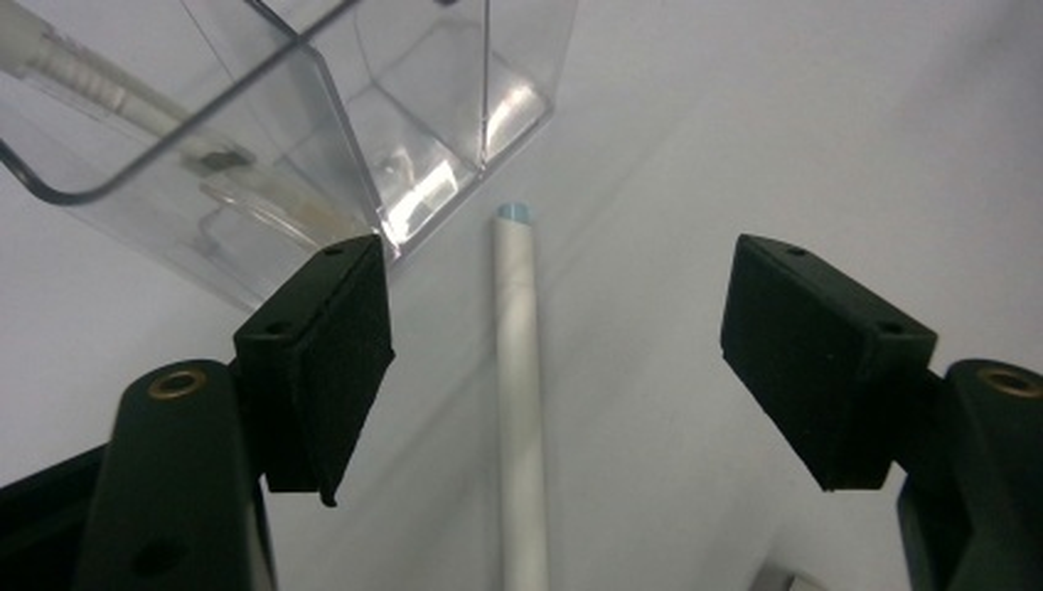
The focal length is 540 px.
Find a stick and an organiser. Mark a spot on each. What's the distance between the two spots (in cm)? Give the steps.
Stick: pixel (522, 407), depth ≈ 16.2 cm
Organiser: pixel (306, 136), depth ≈ 10.0 cm
Gap across the image ≈ 7.6 cm
Depth gap = 16.2 − 10.0 = 6.2 cm
Straight-line distance = √(gap across the image² + depth gap²) = √(7.6² + 6.2²) = 9.8 cm
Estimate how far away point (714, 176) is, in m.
0.198
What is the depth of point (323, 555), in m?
0.153
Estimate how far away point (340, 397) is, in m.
0.083
